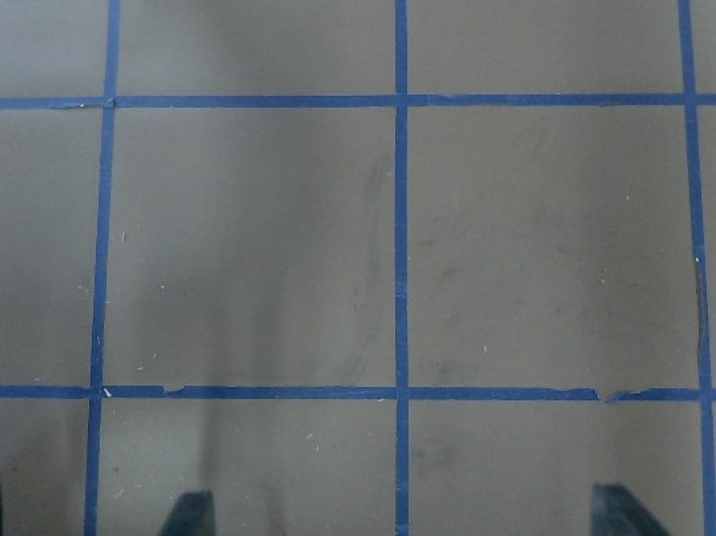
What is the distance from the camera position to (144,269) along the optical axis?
0.499 m

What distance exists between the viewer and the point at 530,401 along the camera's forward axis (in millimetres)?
487

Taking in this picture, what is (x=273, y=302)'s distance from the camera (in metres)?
0.496

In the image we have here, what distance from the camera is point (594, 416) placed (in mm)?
485

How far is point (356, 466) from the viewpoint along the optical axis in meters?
0.483

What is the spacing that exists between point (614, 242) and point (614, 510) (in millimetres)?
402

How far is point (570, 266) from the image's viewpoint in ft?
1.631

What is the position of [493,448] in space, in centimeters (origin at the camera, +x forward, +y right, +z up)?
(48.3, 10.6, -14.2)

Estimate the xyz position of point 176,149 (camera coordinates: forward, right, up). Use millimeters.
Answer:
(509, -149, 97)

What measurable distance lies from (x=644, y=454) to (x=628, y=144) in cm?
24.8

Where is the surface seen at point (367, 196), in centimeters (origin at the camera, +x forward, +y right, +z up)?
(50.4, 0.8, 5.8)

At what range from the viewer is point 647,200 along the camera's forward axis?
1.646 feet

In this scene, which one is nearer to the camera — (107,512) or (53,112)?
(107,512)

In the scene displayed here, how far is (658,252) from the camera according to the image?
49.8cm

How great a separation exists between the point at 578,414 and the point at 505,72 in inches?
11.13

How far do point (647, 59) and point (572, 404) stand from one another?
0.290m

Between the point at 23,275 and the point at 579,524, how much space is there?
0.485 m

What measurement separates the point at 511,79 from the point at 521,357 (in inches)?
8.95

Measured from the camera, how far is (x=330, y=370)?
0.490 meters
